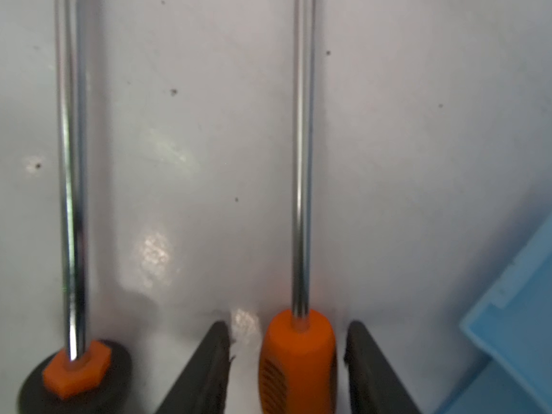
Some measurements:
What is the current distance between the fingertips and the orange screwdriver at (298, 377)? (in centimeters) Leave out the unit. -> 1.3
